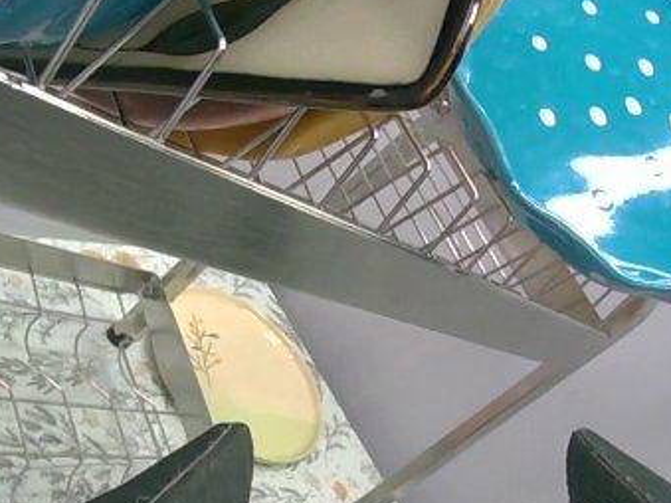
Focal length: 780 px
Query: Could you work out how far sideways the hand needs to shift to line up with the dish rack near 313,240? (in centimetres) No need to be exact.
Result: left 3 cm
